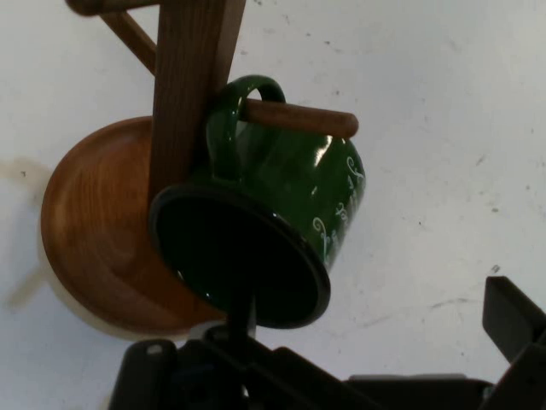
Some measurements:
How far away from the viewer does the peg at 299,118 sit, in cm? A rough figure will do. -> Looks like 19 centimeters.
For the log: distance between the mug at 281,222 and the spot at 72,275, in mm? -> It's about 157 millimeters.
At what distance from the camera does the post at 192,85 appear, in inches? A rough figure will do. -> Close to 8 inches.
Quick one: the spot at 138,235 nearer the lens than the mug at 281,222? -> no
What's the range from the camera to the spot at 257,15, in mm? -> It's about 452 millimeters away.
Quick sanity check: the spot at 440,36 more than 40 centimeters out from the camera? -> yes
